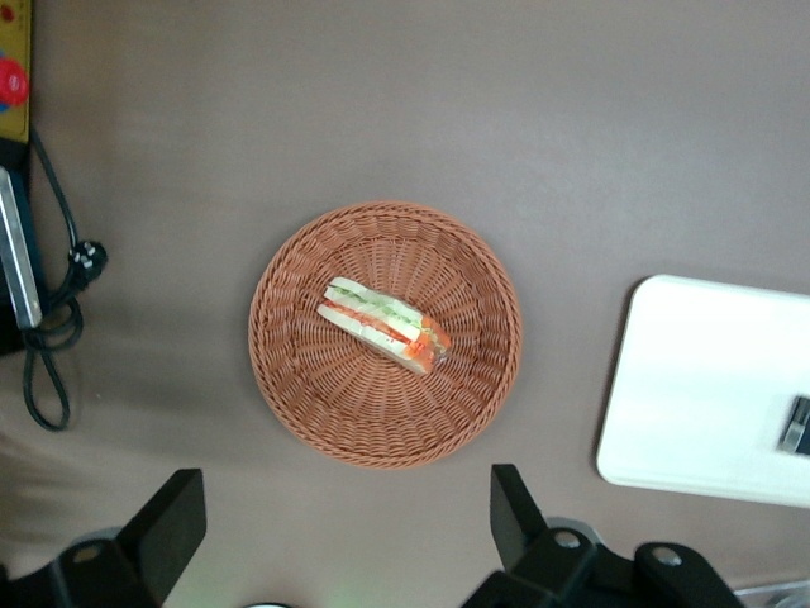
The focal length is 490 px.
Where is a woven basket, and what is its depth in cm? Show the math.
Location: (363, 411)
Edge pixels: (249, 335), (520, 335)
Apparent span = 520 - 249 = 271 px
Physical span ≈ 29.1 cm
Depth = focal length × physical span / apparent span = 490 × 29.1 / 271 = 52.6 cm
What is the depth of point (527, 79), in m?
0.54
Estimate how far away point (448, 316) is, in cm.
56.6
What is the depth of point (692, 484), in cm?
62.8
